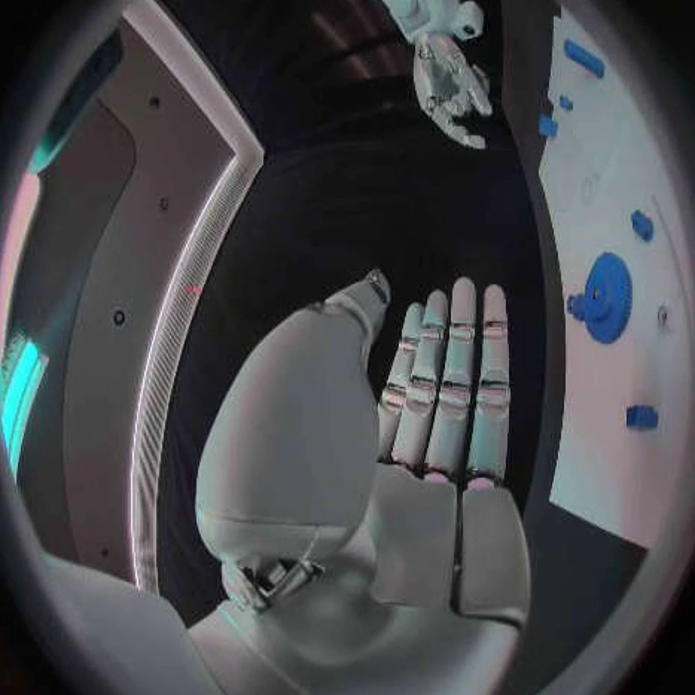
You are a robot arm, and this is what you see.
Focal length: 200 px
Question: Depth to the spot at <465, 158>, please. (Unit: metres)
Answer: 0.696 m

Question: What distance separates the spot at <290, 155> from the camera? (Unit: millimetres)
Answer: 1279 mm

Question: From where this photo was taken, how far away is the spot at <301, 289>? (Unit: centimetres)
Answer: 82.9 cm

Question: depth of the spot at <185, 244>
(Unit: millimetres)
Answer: 1096 mm

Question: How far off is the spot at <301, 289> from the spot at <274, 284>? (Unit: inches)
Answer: 6.8 in

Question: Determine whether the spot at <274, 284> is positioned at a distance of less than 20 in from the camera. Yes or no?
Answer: No

